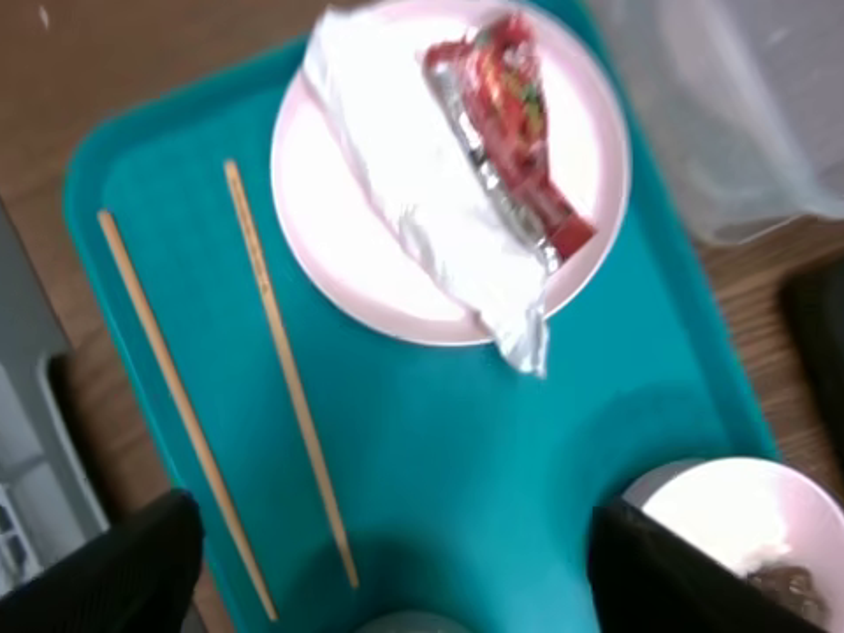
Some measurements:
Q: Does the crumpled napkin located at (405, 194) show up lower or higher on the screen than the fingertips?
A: The crumpled napkin located at (405, 194) is higher in the 2D image.
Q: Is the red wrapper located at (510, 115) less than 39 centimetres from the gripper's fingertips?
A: Yes
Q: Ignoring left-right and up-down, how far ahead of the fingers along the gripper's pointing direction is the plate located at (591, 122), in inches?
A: About 9.9 inches along the axis.
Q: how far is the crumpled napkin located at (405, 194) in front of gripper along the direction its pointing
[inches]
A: Looks like 8.8 inches.
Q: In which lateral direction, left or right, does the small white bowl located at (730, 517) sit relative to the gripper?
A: Right, judging by the image.
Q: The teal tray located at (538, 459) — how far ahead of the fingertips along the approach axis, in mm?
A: 182 millimetres along the approach axis.
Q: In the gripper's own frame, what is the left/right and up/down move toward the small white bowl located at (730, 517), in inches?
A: Move 6.9 inches right and 5.9 inches down.
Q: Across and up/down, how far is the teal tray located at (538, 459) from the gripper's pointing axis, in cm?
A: Move 8.0 centimetres right and 14.0 centimetres down.
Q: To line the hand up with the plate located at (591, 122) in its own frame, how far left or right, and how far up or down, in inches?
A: Shift 4.1 inches right and 1.3 inches up.
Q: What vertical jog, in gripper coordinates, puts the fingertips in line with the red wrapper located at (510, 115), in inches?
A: The gripper should go 1.4 inches up.
